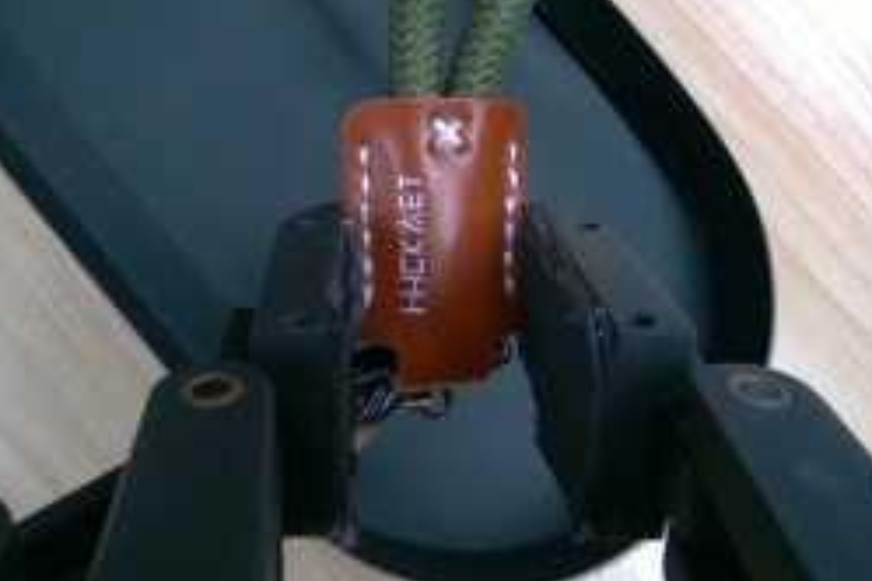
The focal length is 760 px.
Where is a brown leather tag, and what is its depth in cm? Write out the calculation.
Pixel: (432, 148)
Edges: (436, 99), (436, 386)
Apparent span = 386 - 99 = 287 px
Physical span ≈ 3.6 cm
Distance = focal length × physical span / apparent span = 760 × 3.6 / 287 = 9.5 cm
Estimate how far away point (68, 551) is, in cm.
6.3
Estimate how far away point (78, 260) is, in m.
0.220
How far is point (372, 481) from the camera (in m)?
0.219
